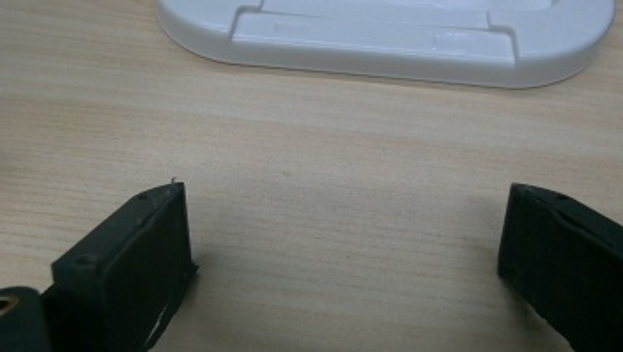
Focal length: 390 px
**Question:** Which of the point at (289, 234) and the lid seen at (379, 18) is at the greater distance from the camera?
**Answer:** The lid seen at (379, 18).

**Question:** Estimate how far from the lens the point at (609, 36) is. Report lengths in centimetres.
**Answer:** 14.2 centimetres.

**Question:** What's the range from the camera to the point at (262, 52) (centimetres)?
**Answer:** 12.9 centimetres.

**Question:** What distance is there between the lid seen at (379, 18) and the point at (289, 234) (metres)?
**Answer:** 0.086 metres.

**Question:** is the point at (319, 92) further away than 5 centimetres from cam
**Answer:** Yes.

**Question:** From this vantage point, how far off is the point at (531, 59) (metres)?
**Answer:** 0.121 metres.

